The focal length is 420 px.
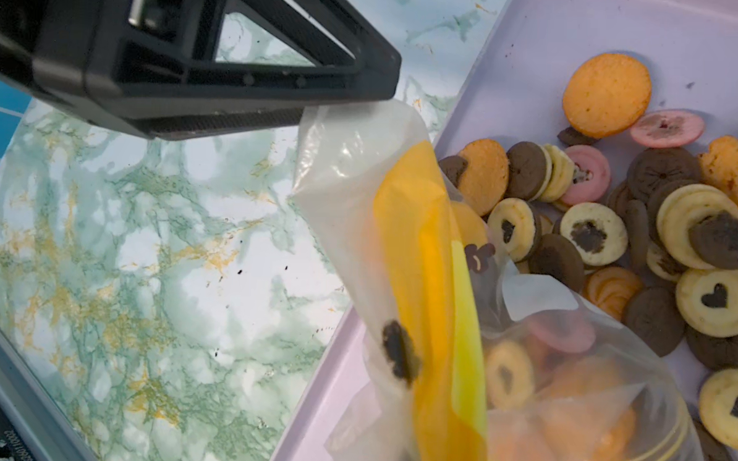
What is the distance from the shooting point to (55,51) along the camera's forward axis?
0.330ft

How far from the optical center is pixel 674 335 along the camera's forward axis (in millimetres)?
173

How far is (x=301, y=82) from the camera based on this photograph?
0.422ft

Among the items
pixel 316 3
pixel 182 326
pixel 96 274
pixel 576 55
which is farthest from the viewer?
pixel 96 274

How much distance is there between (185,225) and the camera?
0.338 meters

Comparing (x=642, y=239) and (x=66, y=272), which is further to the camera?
(x=66, y=272)

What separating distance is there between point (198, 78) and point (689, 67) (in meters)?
0.231

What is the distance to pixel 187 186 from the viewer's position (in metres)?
0.346

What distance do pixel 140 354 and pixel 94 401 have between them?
0.055 m

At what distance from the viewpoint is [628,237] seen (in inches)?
7.10

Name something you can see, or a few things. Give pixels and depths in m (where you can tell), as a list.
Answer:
- ziploc bag [437, 311]
- cookies [726, 246]: 0.152 m

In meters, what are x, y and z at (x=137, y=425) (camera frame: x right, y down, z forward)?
(-0.164, 0.131, 0.318)

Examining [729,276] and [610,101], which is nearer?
[729,276]

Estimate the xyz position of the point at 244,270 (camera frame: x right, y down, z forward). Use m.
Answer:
(-0.085, 0.026, 0.303)

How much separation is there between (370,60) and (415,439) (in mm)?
107

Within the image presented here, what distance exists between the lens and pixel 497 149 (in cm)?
21.9

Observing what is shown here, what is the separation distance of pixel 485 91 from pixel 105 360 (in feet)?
1.116

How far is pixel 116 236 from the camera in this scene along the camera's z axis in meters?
0.373
